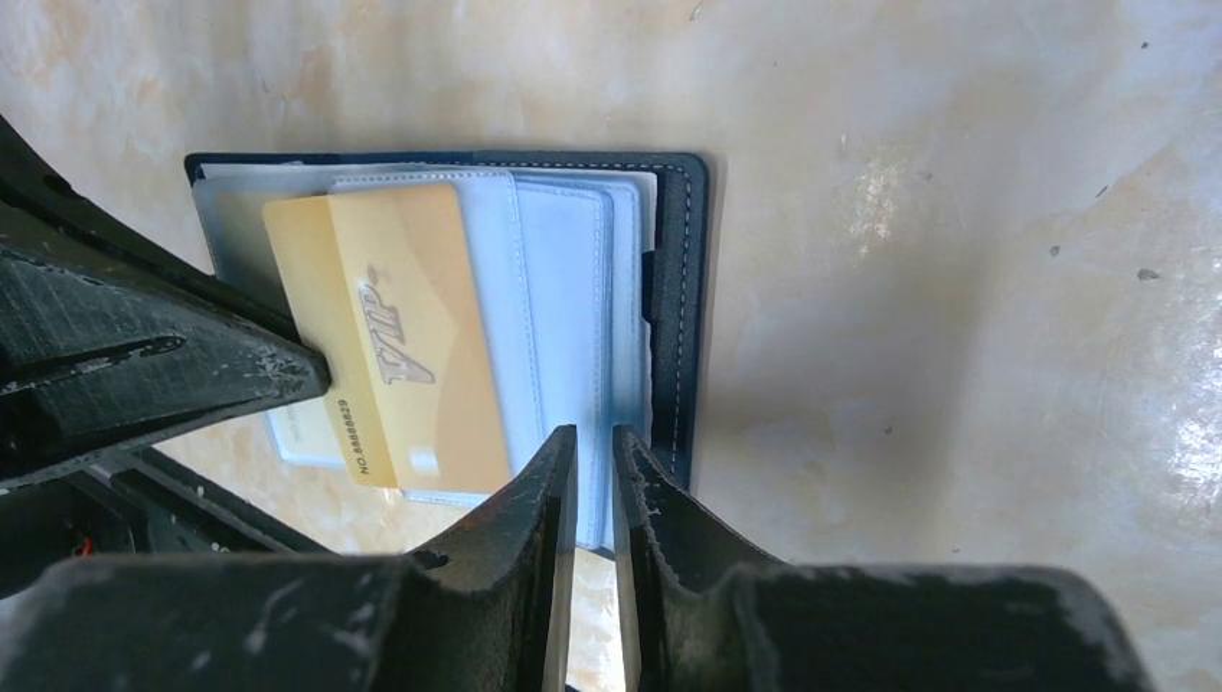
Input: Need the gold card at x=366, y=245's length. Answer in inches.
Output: 3.3
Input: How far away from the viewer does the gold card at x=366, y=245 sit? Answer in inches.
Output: 6.1
